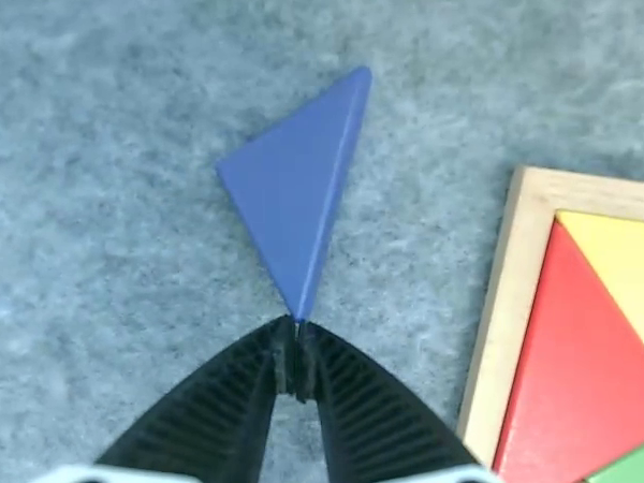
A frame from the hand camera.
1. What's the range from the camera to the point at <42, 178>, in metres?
The camera is 0.139 metres from the point at <42, 178>.
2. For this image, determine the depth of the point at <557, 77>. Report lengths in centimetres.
It's roughly 12.5 centimetres from the lens.
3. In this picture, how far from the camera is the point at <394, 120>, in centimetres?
Somewhere near 13.0 centimetres.
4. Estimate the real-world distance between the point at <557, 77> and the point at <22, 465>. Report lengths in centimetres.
Best guess: 19.9 centimetres.
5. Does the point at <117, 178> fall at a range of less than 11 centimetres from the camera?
no
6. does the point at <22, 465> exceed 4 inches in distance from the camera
yes
